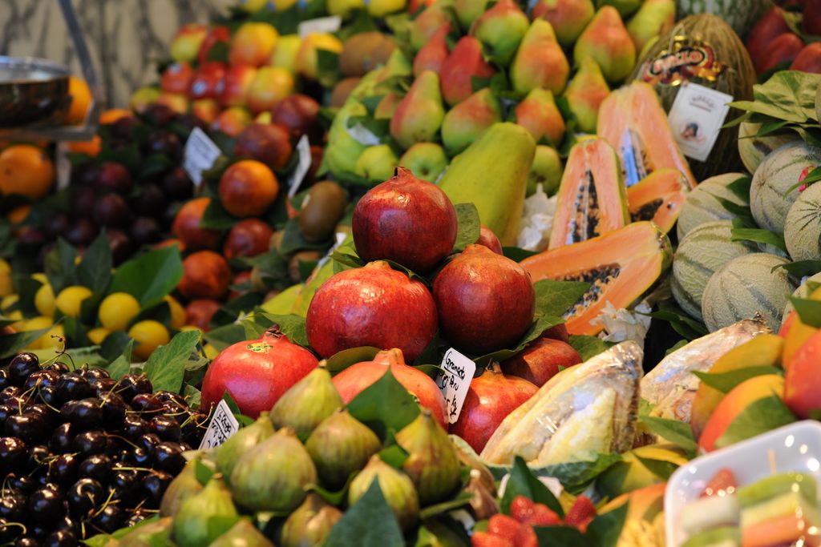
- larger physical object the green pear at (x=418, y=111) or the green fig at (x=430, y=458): green pear
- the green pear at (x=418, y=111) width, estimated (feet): 0.2
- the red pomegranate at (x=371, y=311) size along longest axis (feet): 0.3
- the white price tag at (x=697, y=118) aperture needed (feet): 0.2
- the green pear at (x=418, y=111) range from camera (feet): 5.1
